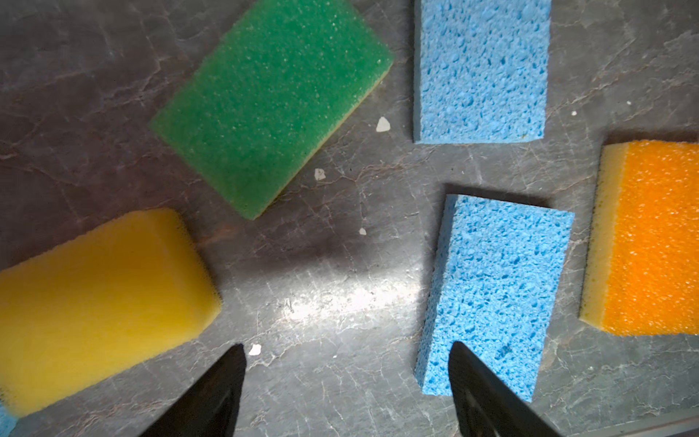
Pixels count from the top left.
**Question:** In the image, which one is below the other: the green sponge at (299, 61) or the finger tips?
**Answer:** The finger tips appear below the green sponge at (299, 61) in the image.

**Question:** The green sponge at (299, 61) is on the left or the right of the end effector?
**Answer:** My answer: left.

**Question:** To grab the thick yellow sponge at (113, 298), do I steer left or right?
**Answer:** Left, as far as I can tell.

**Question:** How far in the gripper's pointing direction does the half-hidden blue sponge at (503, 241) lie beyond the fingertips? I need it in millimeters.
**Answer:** Around 65 millimeters forward.

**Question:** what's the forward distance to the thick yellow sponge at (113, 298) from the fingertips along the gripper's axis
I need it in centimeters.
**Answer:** 3.6 centimeters in the pointing direction.

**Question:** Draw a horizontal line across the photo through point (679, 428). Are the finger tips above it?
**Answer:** Yes.

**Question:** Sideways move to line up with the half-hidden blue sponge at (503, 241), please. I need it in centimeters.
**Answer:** 9.7 centimeters right to line up with the half-hidden blue sponge at (503, 241).

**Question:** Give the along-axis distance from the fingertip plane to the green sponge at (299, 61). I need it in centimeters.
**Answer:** 8.9 centimeters from the fingertips.

